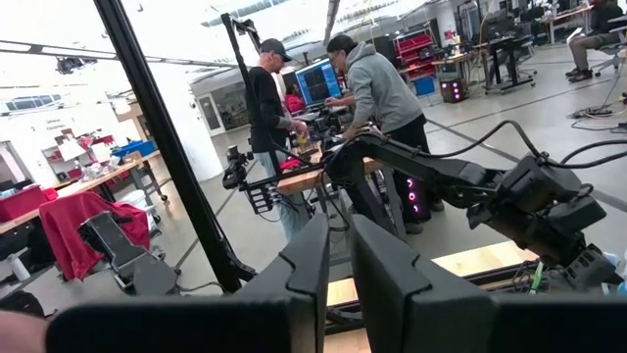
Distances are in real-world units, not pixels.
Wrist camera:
Pixel (306, 263) and pixel (168, 162) are 63 cm apart.
When pixel (310, 174) and pixel (197, 227) are compared by camera distance, the farther is pixel (310, 174).
As for pixel (607, 22) and the table at (300, 181), the farther away is pixel (607, 22).
